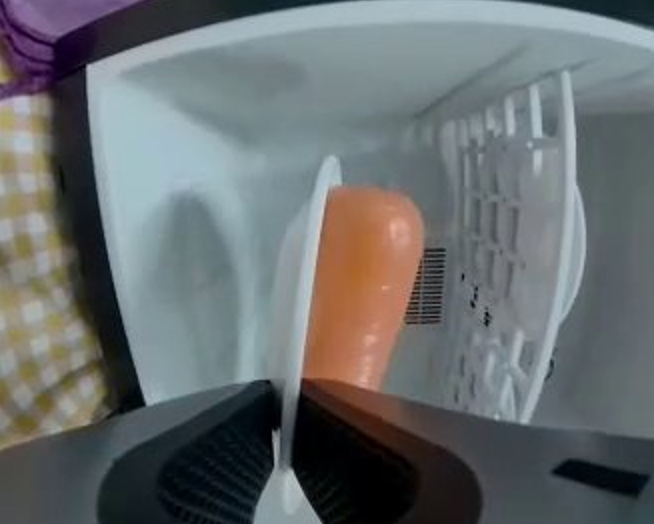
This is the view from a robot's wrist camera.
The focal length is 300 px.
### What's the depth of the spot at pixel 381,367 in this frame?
approx. 4.9 inches

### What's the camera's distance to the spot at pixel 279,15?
approx. 3.0 inches

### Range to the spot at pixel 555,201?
approx. 5.2 inches

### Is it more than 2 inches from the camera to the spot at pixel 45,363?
yes

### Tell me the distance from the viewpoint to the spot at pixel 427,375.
approx. 12.2 inches

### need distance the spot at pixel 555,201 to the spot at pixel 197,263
approx. 7.5 inches

